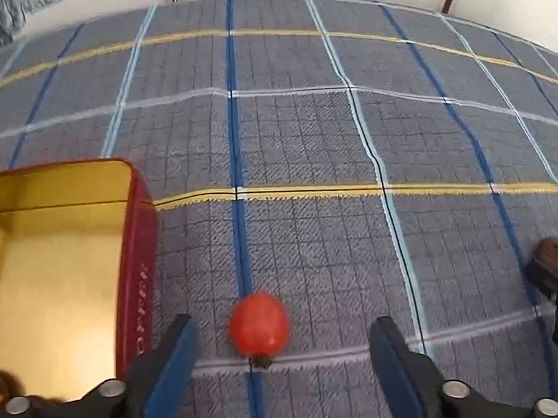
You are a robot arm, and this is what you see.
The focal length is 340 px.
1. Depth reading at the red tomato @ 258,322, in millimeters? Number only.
162
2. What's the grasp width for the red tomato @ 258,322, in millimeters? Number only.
32
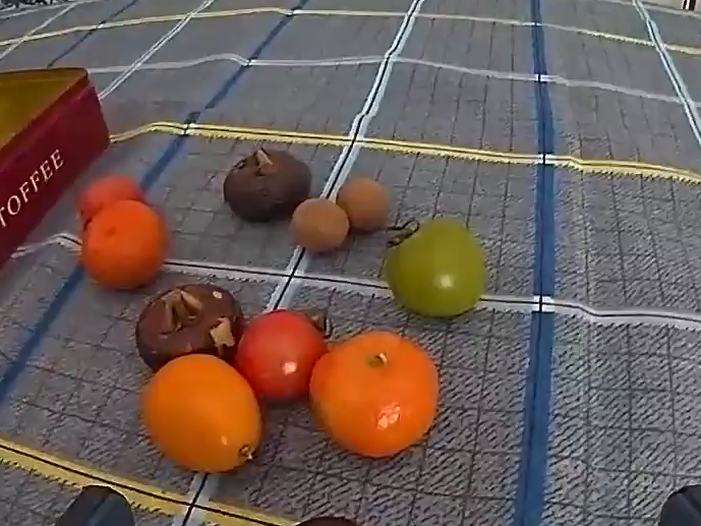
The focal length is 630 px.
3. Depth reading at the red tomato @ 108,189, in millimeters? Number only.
270
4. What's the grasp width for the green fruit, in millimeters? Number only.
37
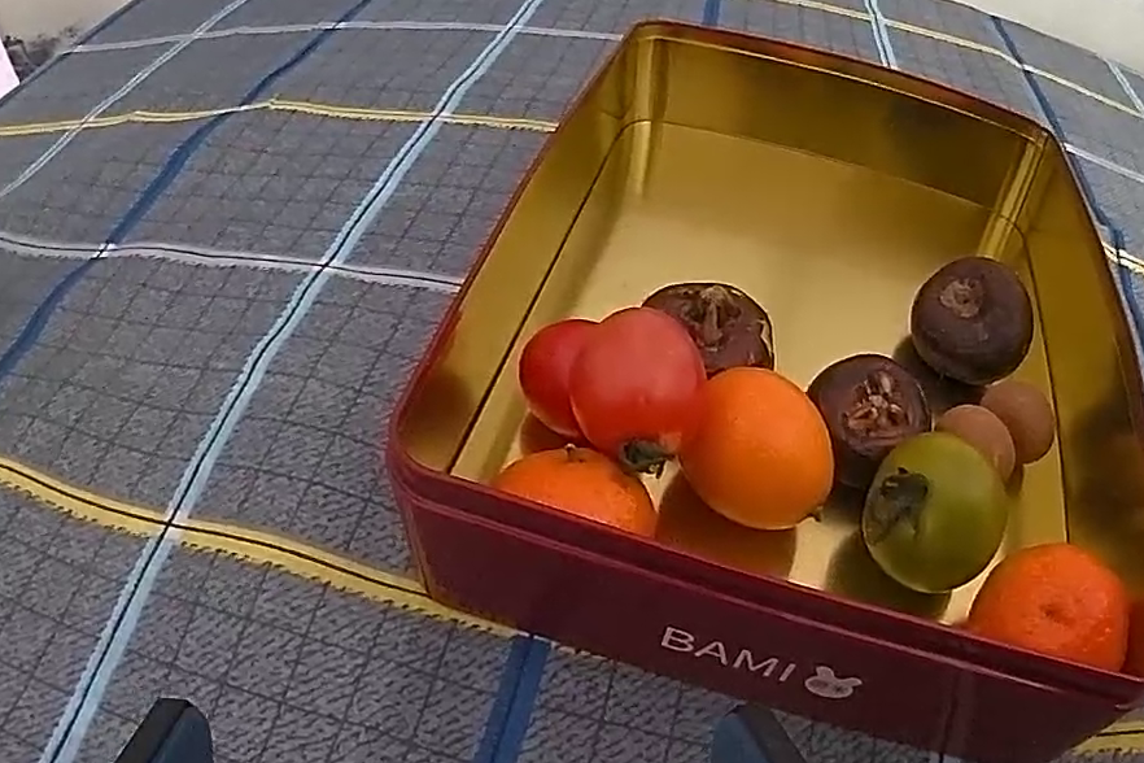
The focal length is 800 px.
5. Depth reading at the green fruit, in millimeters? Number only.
156
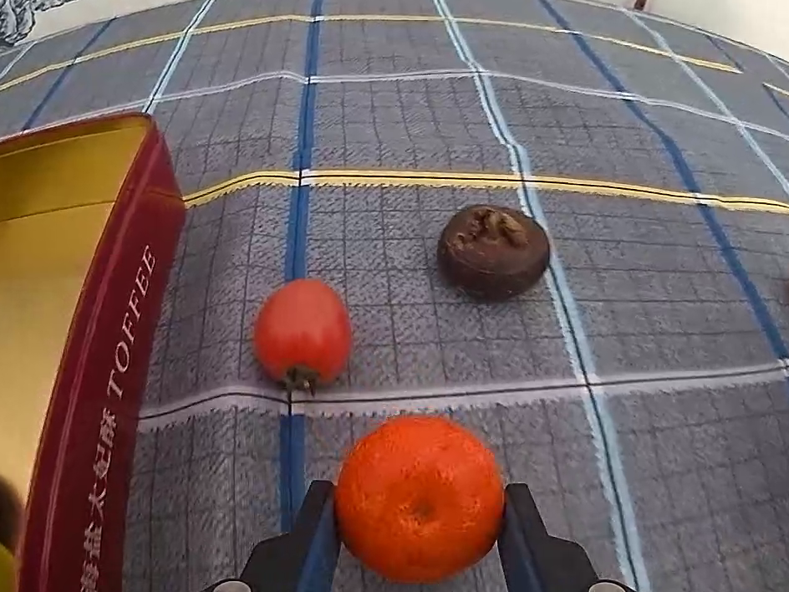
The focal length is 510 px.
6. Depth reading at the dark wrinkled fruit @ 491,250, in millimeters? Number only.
176
